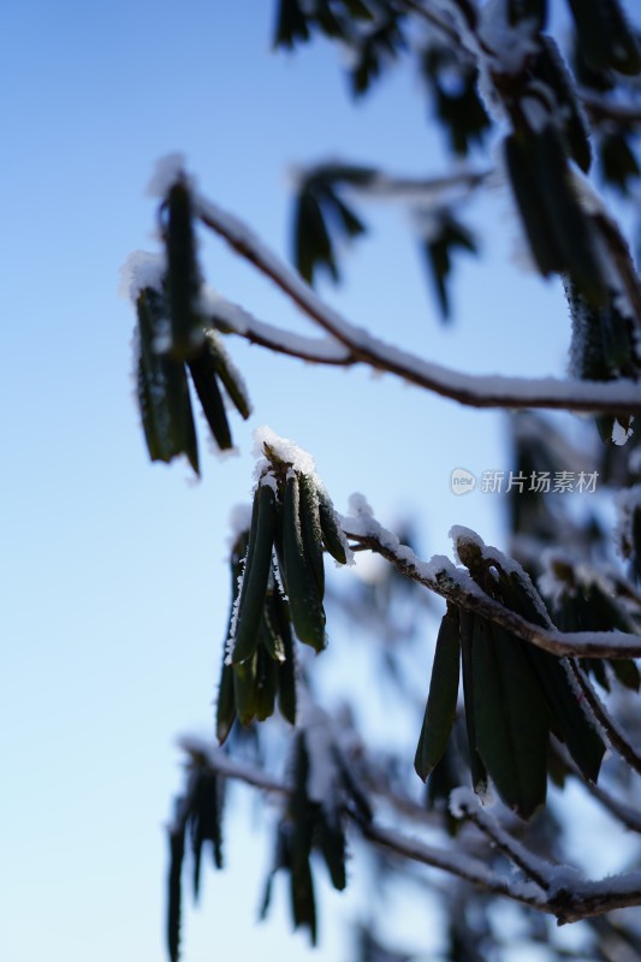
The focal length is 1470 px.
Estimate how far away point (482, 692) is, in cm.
69.3
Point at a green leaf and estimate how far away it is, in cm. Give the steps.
Position in the image: (510, 718)
Edges: (488, 622), (529, 817)
Apparent span = sqrt((529 - 488)^2 + (817 - 622)^2) = 199 px
Real span ≈ 9.2 cm
Depth = focal length * real span / apparent span = 1470 * 9.2 / 199 = 68.0 cm
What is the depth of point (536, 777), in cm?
66.5
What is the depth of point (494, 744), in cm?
67.4
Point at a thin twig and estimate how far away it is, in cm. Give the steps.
Position in the image: (506, 843)
Edges: (457, 790), (548, 882)
Apparent span = sqrt((548 - 457)^2 + (882 - 790)^2) = 129 px
Real span ≈ 6.7 cm
Depth = focal length * real span / apparent span = 1470 * 6.7 / 129 = 76.3 cm
